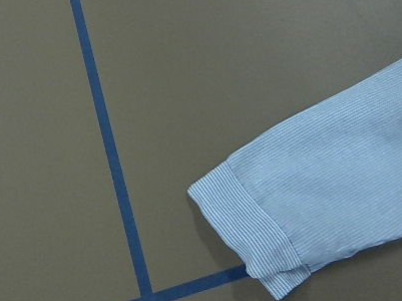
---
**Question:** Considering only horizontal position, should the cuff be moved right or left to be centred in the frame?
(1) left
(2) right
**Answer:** 1

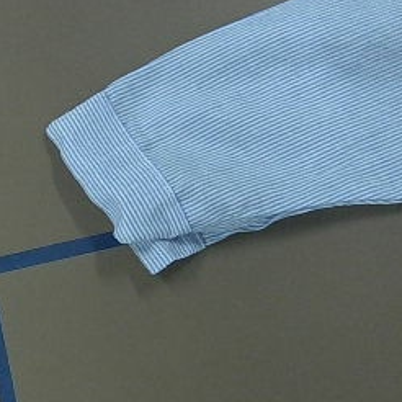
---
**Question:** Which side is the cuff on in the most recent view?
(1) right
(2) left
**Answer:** 2

